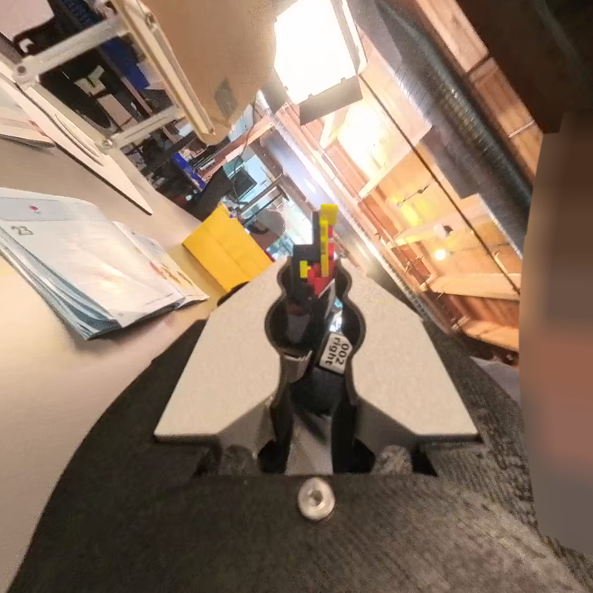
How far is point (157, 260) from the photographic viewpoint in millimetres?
333

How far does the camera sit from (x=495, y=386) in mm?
71

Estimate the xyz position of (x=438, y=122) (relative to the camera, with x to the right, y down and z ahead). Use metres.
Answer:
(1.164, -1.412, 2.362)

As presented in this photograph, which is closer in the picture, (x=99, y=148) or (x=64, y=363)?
(x=64, y=363)

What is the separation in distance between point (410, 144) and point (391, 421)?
4.14 meters

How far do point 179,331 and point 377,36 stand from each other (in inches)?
118.56

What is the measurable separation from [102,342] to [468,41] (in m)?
3.77

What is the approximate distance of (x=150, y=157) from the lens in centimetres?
416.0

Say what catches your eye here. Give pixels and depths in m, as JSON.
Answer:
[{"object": "open instruction booklet", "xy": [69, 262], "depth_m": 0.185}, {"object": "yellow bin", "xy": [227, 250], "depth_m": 0.570}, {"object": "table", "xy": [14, 380], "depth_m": 0.118}]

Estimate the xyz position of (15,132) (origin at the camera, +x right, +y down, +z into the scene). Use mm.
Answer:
(-229, -135, 267)

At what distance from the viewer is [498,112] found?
2.79 meters

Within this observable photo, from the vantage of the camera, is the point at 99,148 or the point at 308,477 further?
the point at 99,148

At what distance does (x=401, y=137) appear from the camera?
4213mm

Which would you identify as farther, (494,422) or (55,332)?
(55,332)

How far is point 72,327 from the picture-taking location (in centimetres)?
16.4

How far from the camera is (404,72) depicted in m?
2.33

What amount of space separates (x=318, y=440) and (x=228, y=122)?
57.2 cm

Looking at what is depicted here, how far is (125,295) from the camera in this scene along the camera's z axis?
7.90 inches
